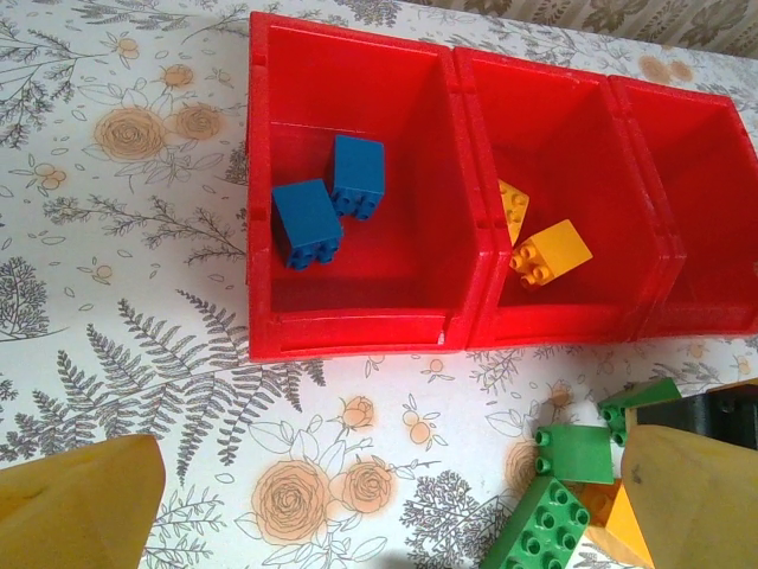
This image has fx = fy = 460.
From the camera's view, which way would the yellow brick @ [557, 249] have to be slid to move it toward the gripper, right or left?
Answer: left
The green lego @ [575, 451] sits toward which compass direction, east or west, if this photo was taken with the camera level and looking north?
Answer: east
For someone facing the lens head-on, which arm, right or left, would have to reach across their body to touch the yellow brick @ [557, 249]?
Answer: right
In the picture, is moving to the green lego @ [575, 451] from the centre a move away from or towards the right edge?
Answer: towards
